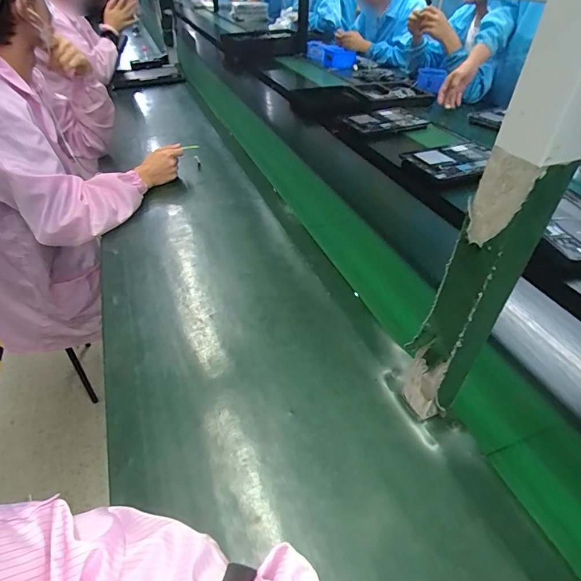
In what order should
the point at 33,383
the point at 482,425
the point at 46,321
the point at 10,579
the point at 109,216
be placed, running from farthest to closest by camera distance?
the point at 33,383, the point at 46,321, the point at 109,216, the point at 482,425, the point at 10,579

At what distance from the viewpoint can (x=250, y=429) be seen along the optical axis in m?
0.461

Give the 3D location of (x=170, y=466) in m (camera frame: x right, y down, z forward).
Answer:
(-0.134, 0.196, 0.434)

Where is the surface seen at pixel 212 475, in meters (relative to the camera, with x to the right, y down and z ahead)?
(-0.085, 0.201, 0.424)

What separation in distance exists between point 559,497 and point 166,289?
58.2cm

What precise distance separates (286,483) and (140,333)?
1.006 ft

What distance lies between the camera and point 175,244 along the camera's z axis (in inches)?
28.96

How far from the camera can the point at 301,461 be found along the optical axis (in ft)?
1.426

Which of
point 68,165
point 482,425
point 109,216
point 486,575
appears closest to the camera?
point 486,575

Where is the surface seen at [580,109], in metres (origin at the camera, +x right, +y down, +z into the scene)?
(0.177, -0.111, 0.238)

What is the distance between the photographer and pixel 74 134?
99.1 cm

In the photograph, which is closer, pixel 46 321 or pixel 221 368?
pixel 221 368

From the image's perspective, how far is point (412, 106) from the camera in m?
1.348

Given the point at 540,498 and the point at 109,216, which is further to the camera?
the point at 109,216

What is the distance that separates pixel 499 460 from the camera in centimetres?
44.5

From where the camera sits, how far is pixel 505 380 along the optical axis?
503 mm

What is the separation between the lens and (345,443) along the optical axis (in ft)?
1.469

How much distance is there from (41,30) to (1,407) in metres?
1.142

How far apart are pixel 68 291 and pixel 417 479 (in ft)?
2.924

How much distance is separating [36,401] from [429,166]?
1.405 m

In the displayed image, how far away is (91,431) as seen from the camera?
1.232 m

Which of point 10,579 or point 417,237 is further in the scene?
point 417,237

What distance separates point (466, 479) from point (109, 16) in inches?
82.10
